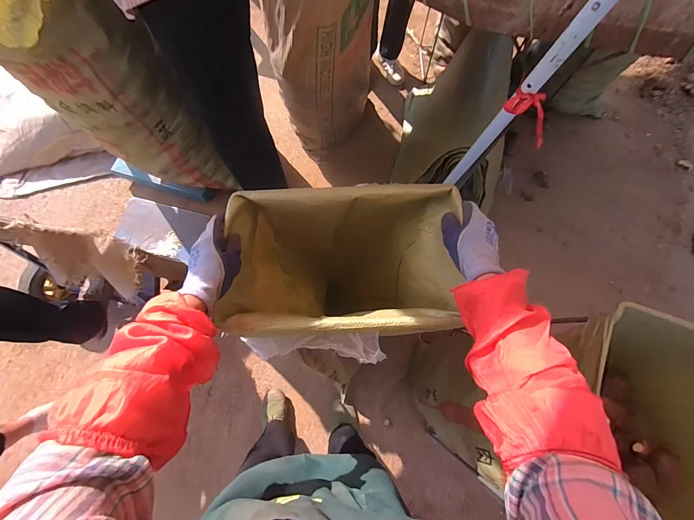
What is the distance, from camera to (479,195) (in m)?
1.109

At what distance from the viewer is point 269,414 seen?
1.125 metres

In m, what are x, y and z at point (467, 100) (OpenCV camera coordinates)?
(0.469, -0.621, 1.205)

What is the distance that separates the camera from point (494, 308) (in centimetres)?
35.5

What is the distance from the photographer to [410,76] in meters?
1.643

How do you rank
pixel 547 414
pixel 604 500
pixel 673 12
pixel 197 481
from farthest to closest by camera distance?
pixel 197 481 → pixel 673 12 → pixel 547 414 → pixel 604 500

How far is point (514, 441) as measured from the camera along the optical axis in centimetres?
29.8

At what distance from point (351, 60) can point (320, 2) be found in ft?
0.955

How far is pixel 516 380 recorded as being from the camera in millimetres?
320

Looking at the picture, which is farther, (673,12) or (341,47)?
(341,47)

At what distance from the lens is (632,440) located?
25.24 inches

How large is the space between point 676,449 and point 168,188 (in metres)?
1.763

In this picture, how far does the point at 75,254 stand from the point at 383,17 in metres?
1.564

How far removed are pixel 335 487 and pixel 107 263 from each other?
791 mm

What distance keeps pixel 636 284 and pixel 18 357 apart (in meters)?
2.547

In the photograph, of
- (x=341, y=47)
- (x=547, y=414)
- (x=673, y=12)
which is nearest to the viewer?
(x=547, y=414)

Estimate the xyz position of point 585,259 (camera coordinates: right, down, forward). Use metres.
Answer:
(1.023, -0.004, 1.331)

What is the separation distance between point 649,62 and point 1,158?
10.928ft

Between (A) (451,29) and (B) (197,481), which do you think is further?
(A) (451,29)

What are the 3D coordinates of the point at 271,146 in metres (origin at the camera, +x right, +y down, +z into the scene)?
(-0.265, -0.398, 1.090)

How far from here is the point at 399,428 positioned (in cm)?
116.4

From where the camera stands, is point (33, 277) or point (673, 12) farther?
point (33, 277)

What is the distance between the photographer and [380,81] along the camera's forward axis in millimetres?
1618
